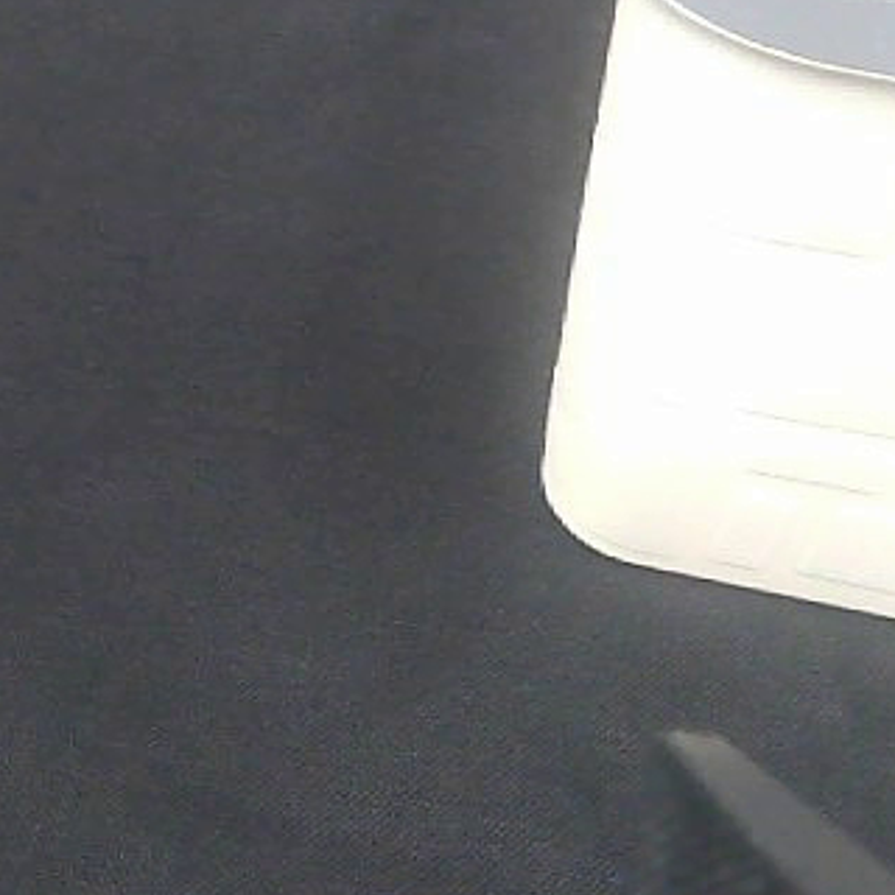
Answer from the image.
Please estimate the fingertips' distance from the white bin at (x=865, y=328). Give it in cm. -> 26.3cm.
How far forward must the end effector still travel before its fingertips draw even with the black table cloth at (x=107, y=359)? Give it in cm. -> 36.1cm.
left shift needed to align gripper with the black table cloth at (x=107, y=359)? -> Yes.
